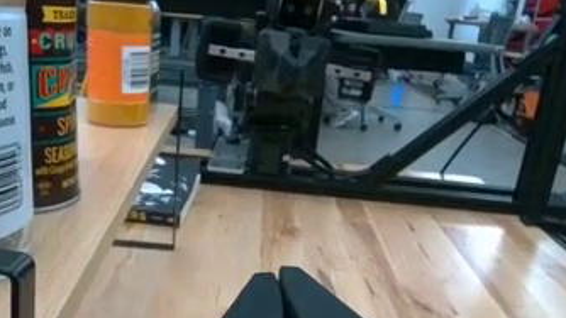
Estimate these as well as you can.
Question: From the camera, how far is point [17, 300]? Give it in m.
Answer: 0.121 m

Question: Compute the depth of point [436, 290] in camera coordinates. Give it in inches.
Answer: 21.4 in

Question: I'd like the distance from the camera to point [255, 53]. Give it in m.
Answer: 0.596 m

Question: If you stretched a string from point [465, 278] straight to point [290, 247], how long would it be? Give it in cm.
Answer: 18.3 cm

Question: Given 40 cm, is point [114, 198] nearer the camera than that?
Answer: Yes

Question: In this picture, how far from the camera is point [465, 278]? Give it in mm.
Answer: 581 mm

